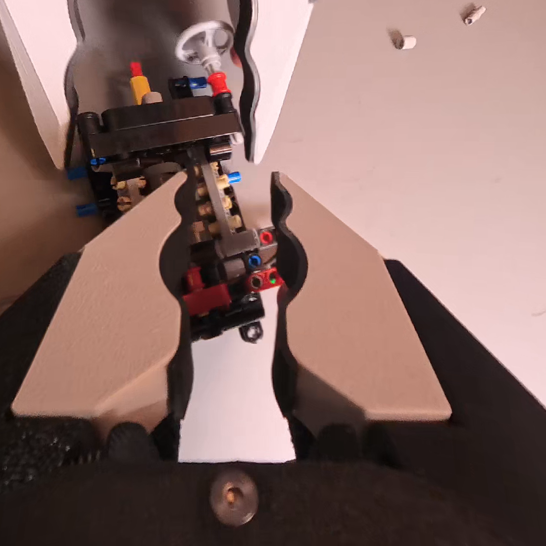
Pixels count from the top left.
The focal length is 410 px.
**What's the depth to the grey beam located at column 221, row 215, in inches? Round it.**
6 inches

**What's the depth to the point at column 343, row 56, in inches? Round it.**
8 inches

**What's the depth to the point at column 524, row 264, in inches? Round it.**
10 inches

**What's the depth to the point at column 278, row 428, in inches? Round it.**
7 inches

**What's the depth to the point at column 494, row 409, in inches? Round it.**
3 inches

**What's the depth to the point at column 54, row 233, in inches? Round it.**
6 inches

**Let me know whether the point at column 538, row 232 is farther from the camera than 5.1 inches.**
yes

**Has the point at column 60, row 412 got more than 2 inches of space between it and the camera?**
yes

